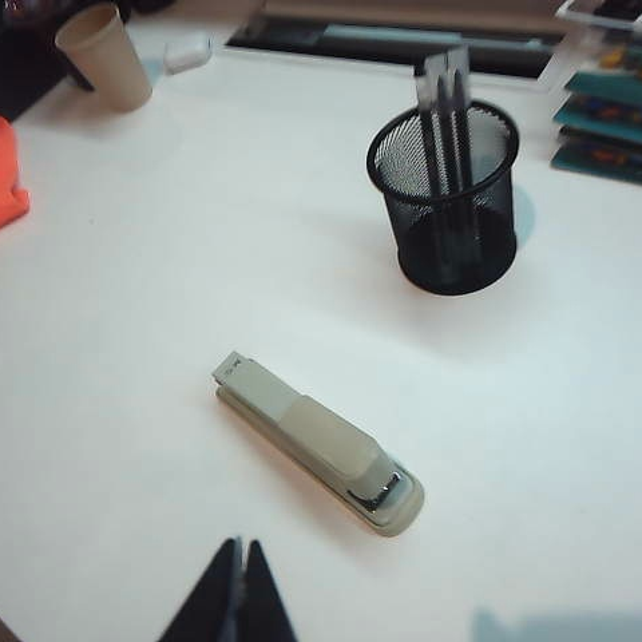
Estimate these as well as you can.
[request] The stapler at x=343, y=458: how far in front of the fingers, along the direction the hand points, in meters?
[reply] It's 0.171m.
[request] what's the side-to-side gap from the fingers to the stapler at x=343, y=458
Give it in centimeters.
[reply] Looks like 2.8cm right.
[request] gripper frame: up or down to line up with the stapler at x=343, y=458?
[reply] It's down in the gripper's frame.
